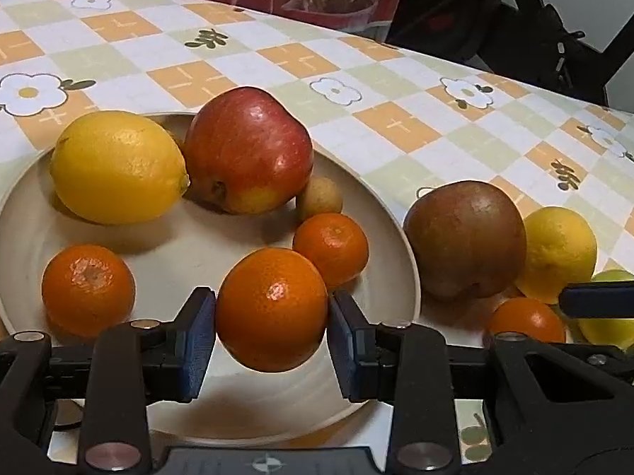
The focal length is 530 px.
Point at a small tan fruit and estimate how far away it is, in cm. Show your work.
Position in the image: (320, 196)
Edge pixels: (296, 201), (339, 190)
Span in pixels = √((339 - 296)² + (201 - 190)²) = 44 px
Real span ≈ 2.3 cm
Distance = focal length × real span / span in pixels = 530 × 2.3 / 44 = 27.7 cm
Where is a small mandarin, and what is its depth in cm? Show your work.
Position in the image: (330, 239)
Edge pixels: (309, 218), (360, 275)
Span in pixels = √((360 - 309)² + (275 - 218)²) = 76 px
Real span ≈ 3.6 cm
Distance = focal length × real span / span in pixels = 530 × 3.6 / 76 = 25.1 cm
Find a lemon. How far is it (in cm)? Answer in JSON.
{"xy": [118, 165], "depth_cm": 22.0}
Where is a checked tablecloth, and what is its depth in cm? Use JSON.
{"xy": [209, 66], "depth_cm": 40.4}
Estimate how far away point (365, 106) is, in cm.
41.0
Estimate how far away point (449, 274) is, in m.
0.238
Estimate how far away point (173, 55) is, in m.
0.408
